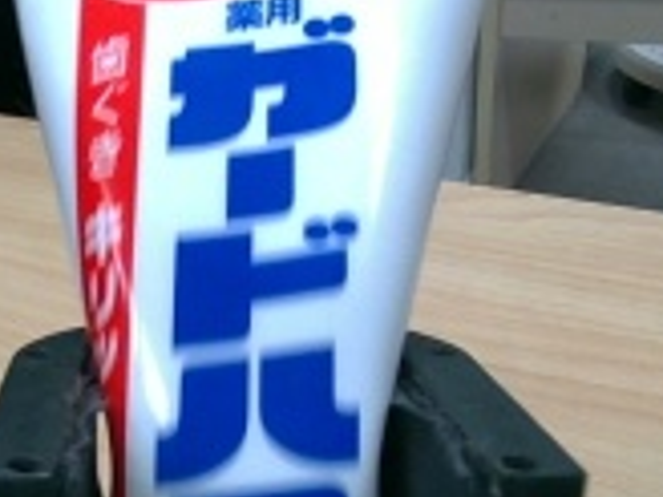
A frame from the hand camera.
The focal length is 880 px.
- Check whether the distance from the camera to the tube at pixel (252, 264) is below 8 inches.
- Yes
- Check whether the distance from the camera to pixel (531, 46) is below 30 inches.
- No
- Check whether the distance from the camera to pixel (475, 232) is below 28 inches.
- Yes
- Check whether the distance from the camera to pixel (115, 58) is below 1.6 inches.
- No
